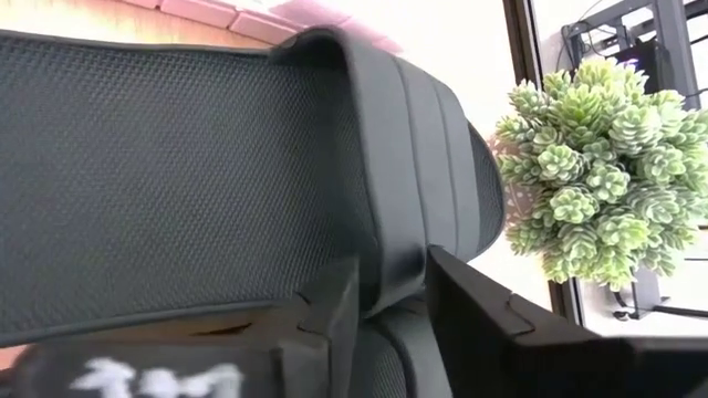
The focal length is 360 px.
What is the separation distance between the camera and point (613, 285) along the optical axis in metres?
0.210

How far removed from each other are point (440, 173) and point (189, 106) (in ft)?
0.275

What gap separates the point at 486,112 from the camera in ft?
1.016

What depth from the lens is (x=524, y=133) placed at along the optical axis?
0.721 ft

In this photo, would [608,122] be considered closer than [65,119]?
No

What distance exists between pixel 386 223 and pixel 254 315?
5.0 centimetres

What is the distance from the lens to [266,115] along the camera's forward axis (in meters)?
0.118

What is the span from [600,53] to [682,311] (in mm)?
1766

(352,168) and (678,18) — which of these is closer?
(352,168)

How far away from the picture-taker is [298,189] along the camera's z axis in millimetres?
119

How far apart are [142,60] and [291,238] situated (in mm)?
67

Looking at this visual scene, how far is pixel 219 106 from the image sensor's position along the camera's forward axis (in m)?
0.111

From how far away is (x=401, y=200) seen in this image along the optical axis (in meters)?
0.110

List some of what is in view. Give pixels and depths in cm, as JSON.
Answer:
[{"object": "black slide", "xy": [199, 176], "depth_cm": 10.4}]

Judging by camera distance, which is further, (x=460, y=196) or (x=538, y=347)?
(x=460, y=196)

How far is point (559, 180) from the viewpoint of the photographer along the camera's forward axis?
0.633 ft

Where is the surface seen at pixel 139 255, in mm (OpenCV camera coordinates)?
(-56, 14, 93)

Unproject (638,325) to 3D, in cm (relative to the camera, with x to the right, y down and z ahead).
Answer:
(196.7, 86.7, 245.0)
